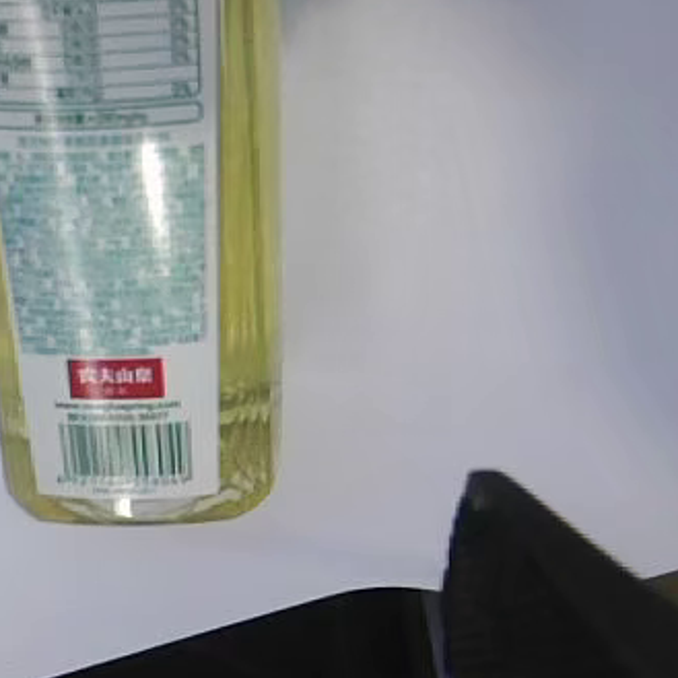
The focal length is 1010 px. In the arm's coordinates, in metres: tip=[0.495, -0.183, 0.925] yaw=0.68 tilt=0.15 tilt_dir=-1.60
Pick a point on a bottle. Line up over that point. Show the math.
Bottle: at (104, 163)
Where the gripper would land: (216, 230)
Gap right in the picture ≈ -0.021 m
Gap up in the picture ≈ 0.013 m
Picture right, in the arm's axes = (cos(yaw), sin(yaw)) = (cos(0.68), sin(0.68)) = (0.778, 0.629)
Picture up, in the arm's axes = (-sin(yaw), cos(yaw)) = (-0.629, 0.778)
Move = gap right * picture right + gap up * picture up = -0.021 * (0.778, 0.629) + 0.013 * (-0.629, 0.778) = (-0.025, -0.003) m
Target = tip + move = (0.495, -0.183) + (-0.025, -0.003) = (0.470, -0.186) m
Length of the move = sqrt((-0.025)^2 + (-0.003)^2) = 0.025 m
Lined up already (within 0.02 m)? 0.025 >= 0.02, so no
